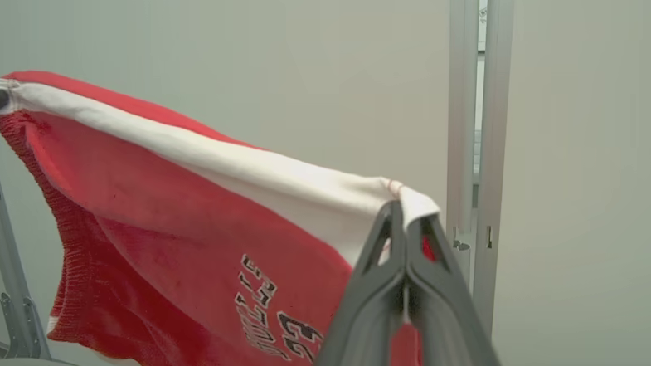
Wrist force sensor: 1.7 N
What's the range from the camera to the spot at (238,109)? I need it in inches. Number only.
25.9

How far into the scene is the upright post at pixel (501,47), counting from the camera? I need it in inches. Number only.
18.8

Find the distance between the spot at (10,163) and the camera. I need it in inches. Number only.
35.6

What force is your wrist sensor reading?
My wrist force sensor reads 1.7 N.

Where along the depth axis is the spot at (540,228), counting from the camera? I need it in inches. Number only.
20.0

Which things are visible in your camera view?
I can see a red and white garment, gripper fingers, pale panels, a vertical metal frame and part of a metal structure at the lower left.

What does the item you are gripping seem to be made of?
Soft fabric

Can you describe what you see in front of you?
A red and white garment with lettering on it is stretched out, with one end held in my gripper and the other held up at the left edge. Behind it are plain, pale panels with a vertical metal frame on the right. Part of another metal structure shows at the lower left.

